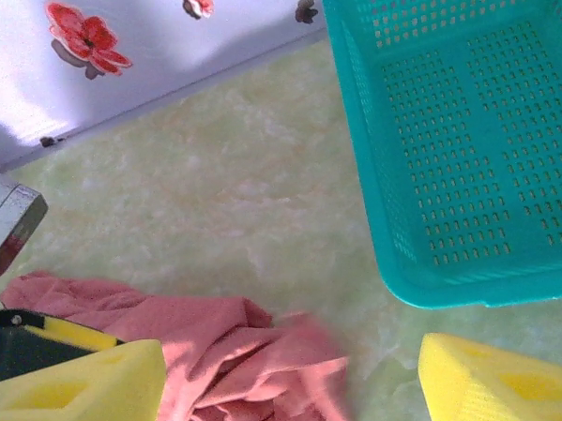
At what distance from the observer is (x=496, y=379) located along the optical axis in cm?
6.6

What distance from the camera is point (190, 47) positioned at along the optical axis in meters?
0.516

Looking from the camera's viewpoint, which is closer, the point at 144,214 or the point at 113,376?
the point at 113,376

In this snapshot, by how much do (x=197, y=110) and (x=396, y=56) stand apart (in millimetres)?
279

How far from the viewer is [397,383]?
32.8 cm

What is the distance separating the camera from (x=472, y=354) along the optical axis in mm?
76

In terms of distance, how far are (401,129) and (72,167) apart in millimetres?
493

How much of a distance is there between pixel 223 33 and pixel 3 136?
41.4 cm

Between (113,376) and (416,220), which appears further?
(416,220)

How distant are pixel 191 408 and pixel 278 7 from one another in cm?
48.2

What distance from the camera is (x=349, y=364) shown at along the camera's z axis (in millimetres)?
346

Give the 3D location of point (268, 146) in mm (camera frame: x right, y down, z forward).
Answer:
(-15, -81, 466)

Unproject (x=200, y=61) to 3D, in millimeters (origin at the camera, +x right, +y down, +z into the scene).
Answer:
(-119, -220, 539)

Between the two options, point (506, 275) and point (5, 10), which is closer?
point (506, 275)

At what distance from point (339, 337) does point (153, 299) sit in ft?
0.621

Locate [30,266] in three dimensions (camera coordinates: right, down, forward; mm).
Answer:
(-365, 82, 531)

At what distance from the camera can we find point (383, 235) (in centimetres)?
27.3

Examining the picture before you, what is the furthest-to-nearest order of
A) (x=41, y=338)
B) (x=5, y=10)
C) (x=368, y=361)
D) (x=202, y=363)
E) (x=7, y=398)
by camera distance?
(x=5, y=10) > (x=368, y=361) > (x=202, y=363) > (x=41, y=338) > (x=7, y=398)

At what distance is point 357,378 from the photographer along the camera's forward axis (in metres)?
0.340

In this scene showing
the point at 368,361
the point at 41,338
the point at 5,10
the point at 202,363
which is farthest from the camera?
the point at 5,10

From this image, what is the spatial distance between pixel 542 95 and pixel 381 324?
0.290m

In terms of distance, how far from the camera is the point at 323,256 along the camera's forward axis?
0.393 metres

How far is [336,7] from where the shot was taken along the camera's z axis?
0.370 metres
